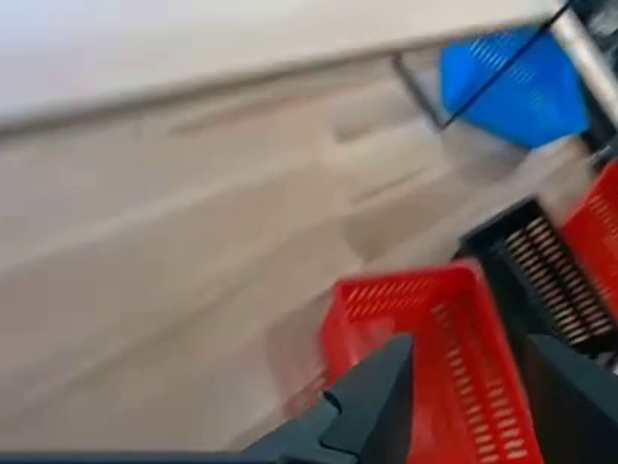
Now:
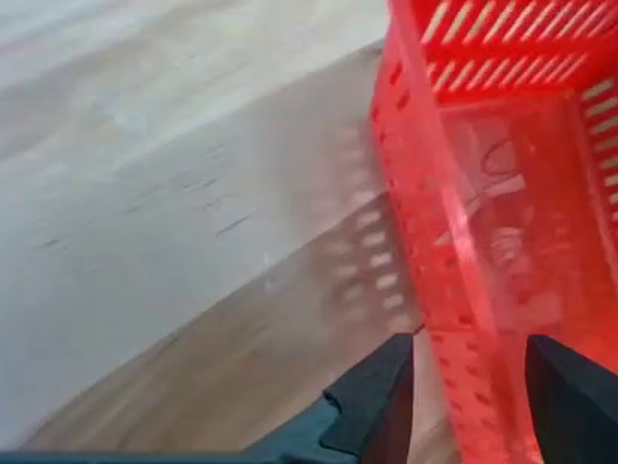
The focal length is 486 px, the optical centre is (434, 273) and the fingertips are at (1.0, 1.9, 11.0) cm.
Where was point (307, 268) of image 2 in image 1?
[286, 411]
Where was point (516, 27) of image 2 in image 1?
[392, 288]
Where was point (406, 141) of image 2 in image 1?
[337, 342]
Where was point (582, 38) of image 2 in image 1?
[424, 289]
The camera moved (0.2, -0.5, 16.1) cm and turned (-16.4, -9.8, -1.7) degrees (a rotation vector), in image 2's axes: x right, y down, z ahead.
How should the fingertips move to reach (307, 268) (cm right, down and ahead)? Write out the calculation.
In image 1: (286, 411)
Lens distortion: small
Without the rotation = (286, 411) rotated by (16.4, 9.8, 1.7) degrees = (376, 263)
Shift in x = 376 − 307 = 69 px
Pixels from centre = 376 − 434 = -58 px
Depth = (focal length × move right − pixels from centre × move ahead) ÷ shift = (486 × 0.2 − (-58) × 16.1) ÷ 69 = (97.2 − (-933.8)) ÷ 69 = 1031 ÷ 69 = 14.9 cm
Right of the camera = (x − centre x) × depth ÷ focal length = (307 − 434) × 14.9 ÷ 486 = -3.9 cm
Down from the camera = (y − centre y) × depth ÷ focal length = (268 − 273) × 14.9 ÷ 486 = -0.2 cm
From the fingertips = (right, down, depth) − fingertips = (-3.9, -0.2, 14.9) − (1.0, 1.9, 11.0) = (-4.9, -2.1, 3.9) cm
If I closed now, would that point be between the fingertips? no
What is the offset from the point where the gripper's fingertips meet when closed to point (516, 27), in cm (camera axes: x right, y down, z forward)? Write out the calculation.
In image 1: (392, 288)
Lens distortion: small
Without the rotation = (392, 288) rotated by (16.4, 9.8, 1.7) degrees = (478, 146)
Shift in y = 146 − 27 = 119 px
Pixels from centre = 146 − 273 = -127 px
Depth = (focal length × move down − pixels from centre × move ahead) ÷ shift = (486 × (-0.5) − (-127) × 16.1) ÷ 119 = (-243 − (-2044.7)) ÷ 119 = 1801.7 ÷ 119 = 15.1 cm
Right of the camera = (x − centre x) × depth ÷ focal length = (516 − 434) × 15.1 ÷ 486 = 2.5 cm
Down from the camera = (y − centre y) × depth ÷ focal length = (27 − 273) × 15.1 ÷ 486 = -7.6 cm
From the fingertips = (right, down, depth) − fingertips = (2.5, -7.6, 15.1) − (1.0, 1.9, 11.0) = (1.5, -9.5, 4.1) cm
If I closed now, would that point be between the fingertips? no
